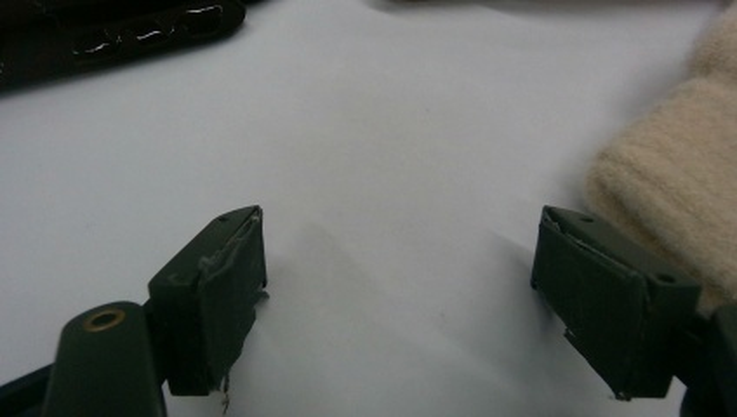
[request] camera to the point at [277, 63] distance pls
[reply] 15.2 cm.
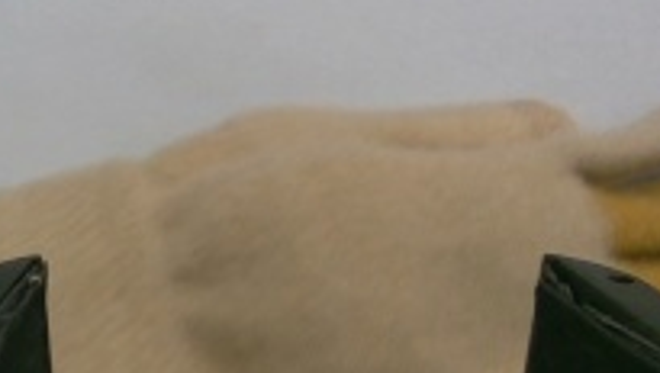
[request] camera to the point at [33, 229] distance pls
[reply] 14.2 cm.
